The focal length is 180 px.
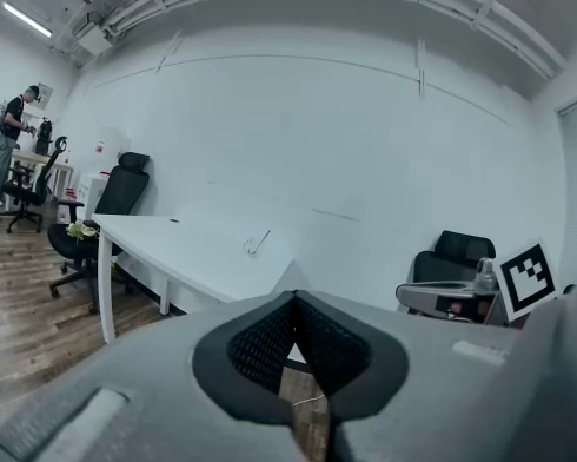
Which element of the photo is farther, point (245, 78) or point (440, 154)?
point (245, 78)

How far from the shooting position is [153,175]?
4.165 ft

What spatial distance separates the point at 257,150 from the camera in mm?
1075

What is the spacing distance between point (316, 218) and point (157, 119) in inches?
66.57

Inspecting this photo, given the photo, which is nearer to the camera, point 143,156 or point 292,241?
point 292,241

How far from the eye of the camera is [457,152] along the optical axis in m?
0.817

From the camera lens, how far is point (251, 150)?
1.083m

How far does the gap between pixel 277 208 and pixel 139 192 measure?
111.5 centimetres

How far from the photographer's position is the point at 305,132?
100.4 cm

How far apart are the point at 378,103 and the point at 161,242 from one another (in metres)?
1.451

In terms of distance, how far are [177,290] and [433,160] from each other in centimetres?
198.9

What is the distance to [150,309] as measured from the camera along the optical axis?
1189 mm

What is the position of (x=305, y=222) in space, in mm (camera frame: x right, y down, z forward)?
(100, -51, 1045)

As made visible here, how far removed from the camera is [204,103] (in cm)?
114.1

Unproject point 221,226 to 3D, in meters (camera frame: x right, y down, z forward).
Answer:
(-0.444, -0.021, 1.159)

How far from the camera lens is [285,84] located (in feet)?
3.293

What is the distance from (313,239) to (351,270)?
0.289 m

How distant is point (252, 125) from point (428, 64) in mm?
1473

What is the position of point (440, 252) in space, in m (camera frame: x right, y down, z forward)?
(0.874, 0.155, 0.836)

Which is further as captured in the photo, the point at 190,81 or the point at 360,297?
the point at 190,81

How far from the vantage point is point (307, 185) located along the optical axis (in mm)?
1026
